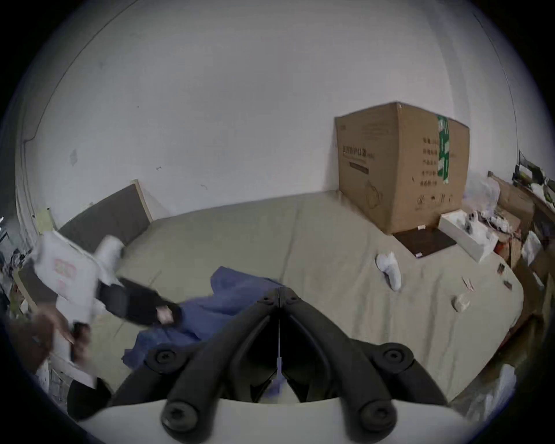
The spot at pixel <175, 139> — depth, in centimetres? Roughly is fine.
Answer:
about 88cm
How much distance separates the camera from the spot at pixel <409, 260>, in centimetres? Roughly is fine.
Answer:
about 41cm
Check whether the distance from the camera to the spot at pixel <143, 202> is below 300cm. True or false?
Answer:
true
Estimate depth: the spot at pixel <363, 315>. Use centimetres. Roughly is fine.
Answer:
about 30cm
